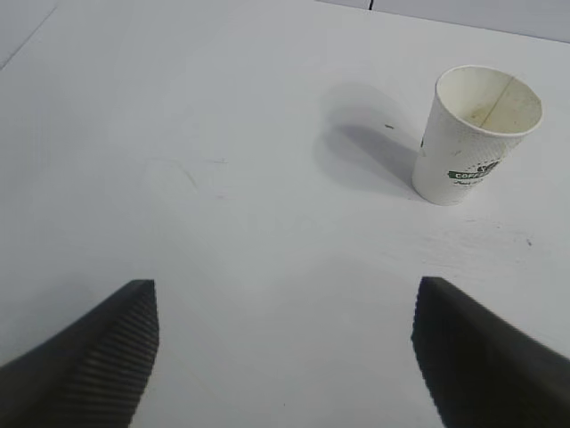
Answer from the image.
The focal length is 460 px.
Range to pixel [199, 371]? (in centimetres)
approximately 34.1 cm

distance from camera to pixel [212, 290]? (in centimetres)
approximately 38.2 cm

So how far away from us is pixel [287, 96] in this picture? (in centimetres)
approximately 54.0 cm

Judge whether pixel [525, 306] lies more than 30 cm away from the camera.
yes

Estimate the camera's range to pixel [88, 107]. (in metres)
approximately 0.502 m

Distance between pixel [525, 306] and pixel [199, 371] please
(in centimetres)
approximately 27.5 cm

